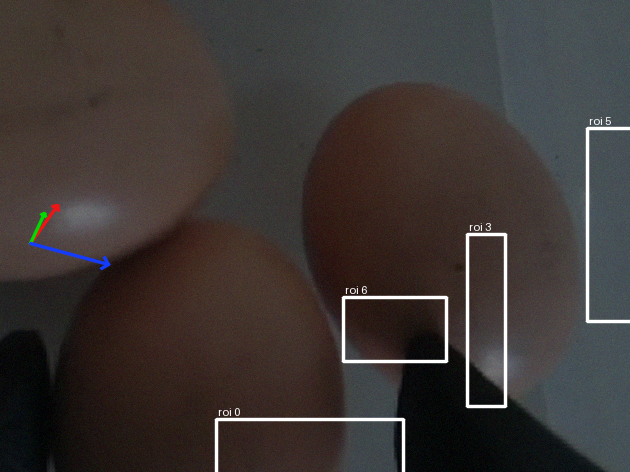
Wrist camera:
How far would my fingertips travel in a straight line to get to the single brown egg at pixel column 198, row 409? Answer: approx 16 mm
